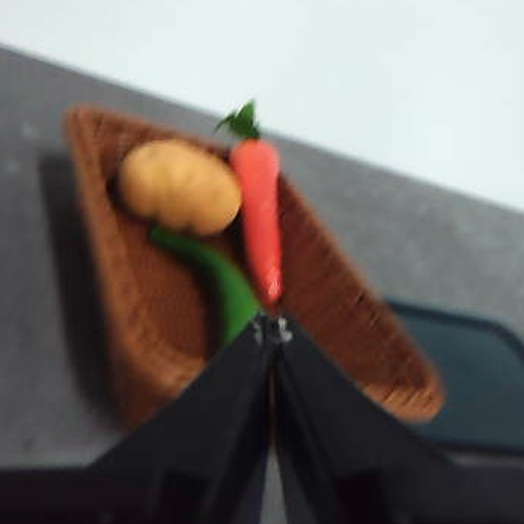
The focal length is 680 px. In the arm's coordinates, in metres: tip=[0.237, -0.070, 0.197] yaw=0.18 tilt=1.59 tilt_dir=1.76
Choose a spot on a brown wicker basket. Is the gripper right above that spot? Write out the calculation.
Brown wicker basket: pixel (338, 304)
Spot straight below the gripper: below the picture
Gap right in the picture ≈ 0.103 m
Gap up in the picture ≈ 0.292 m
Picture right, in the arm's axes = (cos(yaw), sin(yaw)) = (cos(0.18), sin(0.18)) = (0.984, 0.179)
Picture up, in the arm's axes = (-sin(yaw), cos(yaw)) = (-0.179, 0.984)
Move = gap right * picture right + gap up * picture up = 0.103 * (0.984, 0.179) + 0.292 * (-0.179, 0.984) = (0.049, 0.306) m
Goal = tip + move = (0.237, -0.070) + (0.049, 0.306) = (0.286, 0.236) m
Distance to move = sqrt(0.049^2 + 0.306^2) = 0.310 m
Lined up (within 0.02 m)? 0.310 >= 0.02, so no
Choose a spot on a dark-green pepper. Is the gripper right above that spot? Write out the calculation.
Dark-green pepper: pixel (217, 277)
Spot straight below the gripper: below the picture
Gap right in the picture ≈ 0.020 m
Gap up in the picture ≈ 0.285 m
Picture right, in the arm's axes = (cos(yaw), sin(yaw)) = (cos(0.18), sin(0.18)) = (0.984, 0.179)
Picture up, in the arm's axes = (-sin(yaw), cos(yaw)) = (-0.179, 0.984)
Move = gap right * picture right + gap up * picture up = 0.020 * (0.984, 0.179) + 0.285 * (-0.179, 0.984) = (-0.031, 0.284) m
Goal = tip + move = (0.237, -0.070) + (-0.031, 0.284) = (0.206, 0.214) m
Distance to move = sqrt((-0.031)^2 + 0.284^2) = 0.286 m
Lined up (within 0.02 m)? 0.286 >= 0.02, so no
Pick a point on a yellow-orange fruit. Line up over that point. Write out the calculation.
Yellow-orange fruit: pixel (176, 184)
Spot straight below the gripper: below the picture
Gap right in the picture ≈ -0.028 m
Gap up in the picture ≈ 0.339 m
Picture right, in the arm's axes = (cos(yaw), sin(yaw)) = (cos(0.18), sin(0.18)) = (0.984, 0.179)
Picture up, in the arm's axes = (-sin(yaw), cos(yaw)) = (-0.179, 0.984)
Move = gap right * picture right + gap up * picture up = -0.028 * (0.984, 0.179) + 0.339 * (-0.179, 0.984) = (-0.088, 0.329) m
Goal = tip + move = (0.237, -0.070) + (-0.088, 0.329) = (0.149, 0.259) m
Distance to move = sqrt((-0.088)^2 + 0.329^2) = 0.341 m
Lined up before the move (within 0.02 m)? 0.341 >= 0.02, so no
